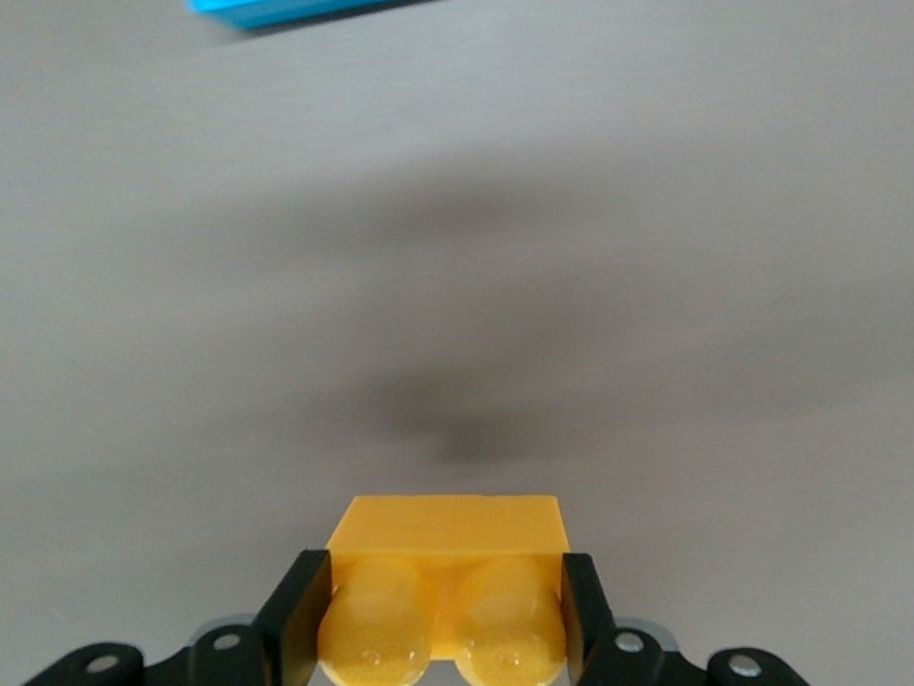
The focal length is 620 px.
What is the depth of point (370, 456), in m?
0.293
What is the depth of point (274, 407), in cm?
28.2
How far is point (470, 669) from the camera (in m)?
0.144
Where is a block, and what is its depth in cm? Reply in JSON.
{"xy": [438, 576], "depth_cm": 15.5}
